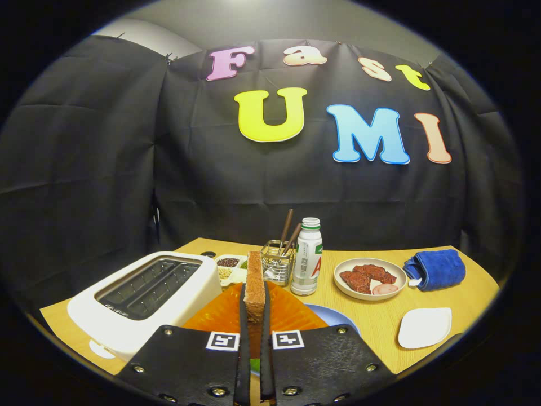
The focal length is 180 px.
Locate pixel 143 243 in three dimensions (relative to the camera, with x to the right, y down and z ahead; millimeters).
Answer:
(-638, 230, 756)

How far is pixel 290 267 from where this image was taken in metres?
0.44

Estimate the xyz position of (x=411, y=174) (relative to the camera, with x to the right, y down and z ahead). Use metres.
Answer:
(0.603, -0.145, 0.608)

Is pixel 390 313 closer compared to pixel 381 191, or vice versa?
pixel 390 313

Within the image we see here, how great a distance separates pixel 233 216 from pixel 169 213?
352 millimetres

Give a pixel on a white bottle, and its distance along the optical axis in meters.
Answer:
(307, 256), 0.360 meters

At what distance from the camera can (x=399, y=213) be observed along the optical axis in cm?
63.9

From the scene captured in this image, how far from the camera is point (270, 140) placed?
2.300 feet

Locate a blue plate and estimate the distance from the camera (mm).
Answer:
(336, 317), 252 mm

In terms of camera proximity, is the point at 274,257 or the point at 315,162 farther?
the point at 315,162

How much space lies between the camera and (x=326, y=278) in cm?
45.2

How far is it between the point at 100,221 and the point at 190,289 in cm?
72.3

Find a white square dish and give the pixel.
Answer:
(425, 327)

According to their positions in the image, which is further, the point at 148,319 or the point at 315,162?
the point at 315,162

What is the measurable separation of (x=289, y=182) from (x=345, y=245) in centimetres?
36.9

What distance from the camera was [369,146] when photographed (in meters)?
0.64

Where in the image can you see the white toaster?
(144, 296)

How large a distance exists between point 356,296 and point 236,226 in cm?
56.2

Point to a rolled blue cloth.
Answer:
(436, 269)

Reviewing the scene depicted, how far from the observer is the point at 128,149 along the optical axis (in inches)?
25.18

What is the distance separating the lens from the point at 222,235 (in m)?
0.78

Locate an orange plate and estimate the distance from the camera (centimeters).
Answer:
[217, 316], 8.3 centimeters

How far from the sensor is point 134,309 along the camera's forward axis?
0.11 meters
